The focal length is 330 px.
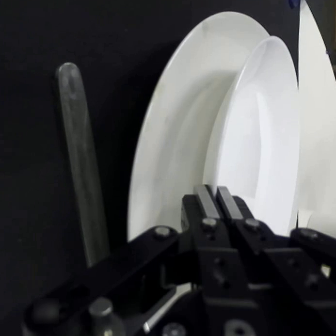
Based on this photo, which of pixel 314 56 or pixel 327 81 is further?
pixel 327 81

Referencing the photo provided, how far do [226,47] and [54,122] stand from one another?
133mm

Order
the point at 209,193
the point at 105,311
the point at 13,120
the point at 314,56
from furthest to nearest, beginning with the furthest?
the point at 314,56
the point at 209,193
the point at 13,120
the point at 105,311

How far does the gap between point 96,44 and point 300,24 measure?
11.58 inches

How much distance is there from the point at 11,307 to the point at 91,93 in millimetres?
101

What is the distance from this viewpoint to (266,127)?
287 millimetres

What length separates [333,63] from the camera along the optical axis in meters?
3.418

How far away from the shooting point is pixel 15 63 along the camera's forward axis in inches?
5.01

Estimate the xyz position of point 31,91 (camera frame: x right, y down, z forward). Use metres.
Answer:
(-0.056, -0.031, 0.133)

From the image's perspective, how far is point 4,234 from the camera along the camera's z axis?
0.423ft

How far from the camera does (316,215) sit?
0.470 meters

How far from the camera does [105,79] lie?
0.163 meters

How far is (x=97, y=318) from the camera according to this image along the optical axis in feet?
0.264

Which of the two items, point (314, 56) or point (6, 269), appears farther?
point (314, 56)

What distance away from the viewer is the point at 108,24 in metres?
0.162

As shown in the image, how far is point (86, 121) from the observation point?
0.503 feet

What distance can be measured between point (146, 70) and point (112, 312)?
137mm

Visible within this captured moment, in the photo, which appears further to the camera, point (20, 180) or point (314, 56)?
point (314, 56)

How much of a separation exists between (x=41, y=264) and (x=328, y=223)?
416 mm

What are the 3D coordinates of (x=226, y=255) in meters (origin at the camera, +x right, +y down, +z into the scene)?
(0.017, 0.026, 0.100)

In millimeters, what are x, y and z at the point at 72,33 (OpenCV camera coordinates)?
(-43, -61, 147)

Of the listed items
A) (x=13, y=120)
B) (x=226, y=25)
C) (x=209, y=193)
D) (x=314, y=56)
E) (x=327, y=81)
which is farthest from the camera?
(x=327, y=81)

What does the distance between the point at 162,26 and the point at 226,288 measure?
0.518 feet
